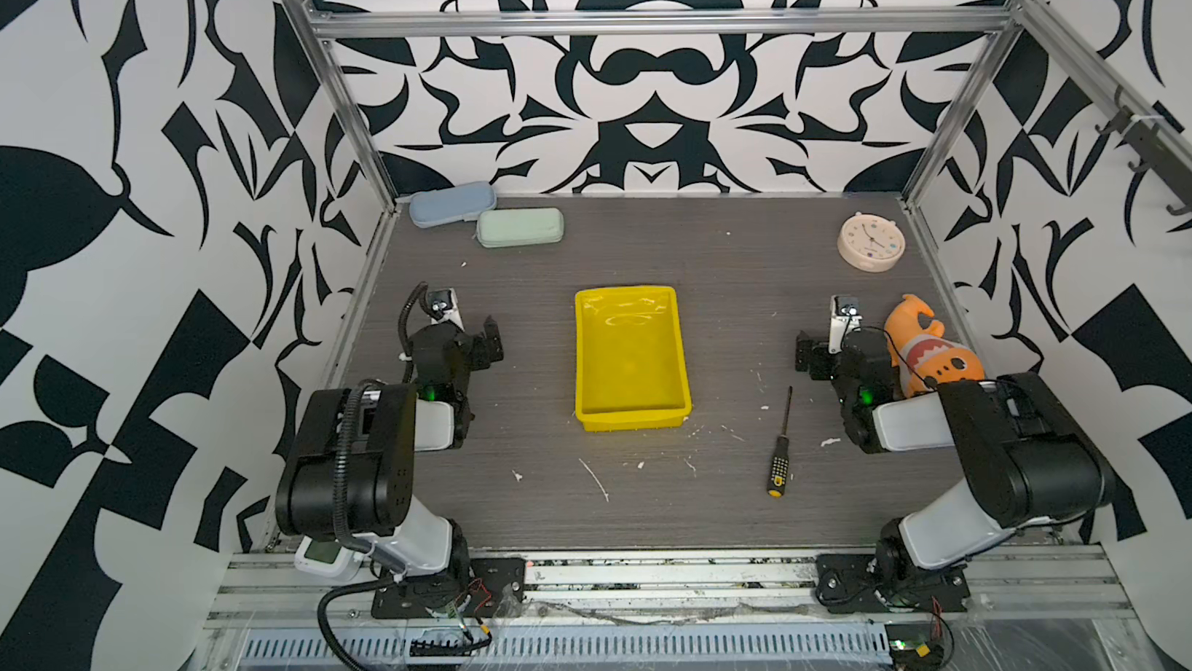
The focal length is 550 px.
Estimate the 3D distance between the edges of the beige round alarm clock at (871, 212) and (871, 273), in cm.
14.0
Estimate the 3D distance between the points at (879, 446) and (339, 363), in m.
0.929
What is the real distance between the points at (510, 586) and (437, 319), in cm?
38.0
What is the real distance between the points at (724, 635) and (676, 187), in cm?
85.4
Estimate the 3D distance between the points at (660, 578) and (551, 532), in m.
0.167
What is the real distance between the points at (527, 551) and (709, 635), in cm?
27.1
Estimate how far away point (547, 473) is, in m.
0.858
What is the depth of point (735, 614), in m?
0.733
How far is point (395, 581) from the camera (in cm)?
57.4
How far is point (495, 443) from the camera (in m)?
0.884
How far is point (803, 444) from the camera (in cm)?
87.9
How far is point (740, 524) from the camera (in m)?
0.814
